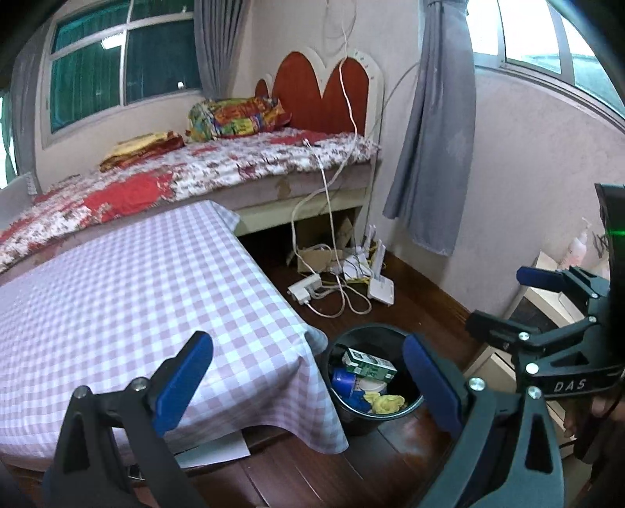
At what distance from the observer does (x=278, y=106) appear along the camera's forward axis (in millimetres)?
1301

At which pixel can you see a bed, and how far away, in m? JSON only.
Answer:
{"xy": [218, 168], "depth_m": 0.640}

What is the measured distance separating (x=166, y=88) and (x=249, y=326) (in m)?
2.350

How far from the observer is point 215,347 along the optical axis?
254 mm

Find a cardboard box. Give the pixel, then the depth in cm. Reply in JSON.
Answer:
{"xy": [316, 257], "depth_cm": 101.2}

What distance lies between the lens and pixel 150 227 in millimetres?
500

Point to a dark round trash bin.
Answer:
[354,419]

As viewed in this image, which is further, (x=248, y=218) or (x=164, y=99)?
(x=164, y=99)

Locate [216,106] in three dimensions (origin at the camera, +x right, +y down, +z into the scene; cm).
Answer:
(-59.7, -107.4, 125.9)

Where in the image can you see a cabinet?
[547, 301]

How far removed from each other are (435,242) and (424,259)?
11.43 inches

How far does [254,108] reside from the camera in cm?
125.8

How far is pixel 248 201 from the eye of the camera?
2.417 ft

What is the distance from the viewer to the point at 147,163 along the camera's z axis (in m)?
0.810

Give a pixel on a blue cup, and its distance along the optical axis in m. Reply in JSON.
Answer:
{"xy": [342, 380], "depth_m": 0.519}

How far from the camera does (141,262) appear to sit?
38.7 cm

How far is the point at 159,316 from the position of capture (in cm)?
28.6

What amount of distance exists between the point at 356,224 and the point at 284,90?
3.440ft

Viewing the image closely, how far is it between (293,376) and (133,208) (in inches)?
24.04

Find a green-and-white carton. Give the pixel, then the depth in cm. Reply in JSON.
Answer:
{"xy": [368, 364], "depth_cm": 51.4}

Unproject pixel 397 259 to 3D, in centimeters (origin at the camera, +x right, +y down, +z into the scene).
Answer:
(43.0, -3.3, 106.5)

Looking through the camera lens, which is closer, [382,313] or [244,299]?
[244,299]

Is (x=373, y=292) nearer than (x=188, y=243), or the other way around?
(x=188, y=243)
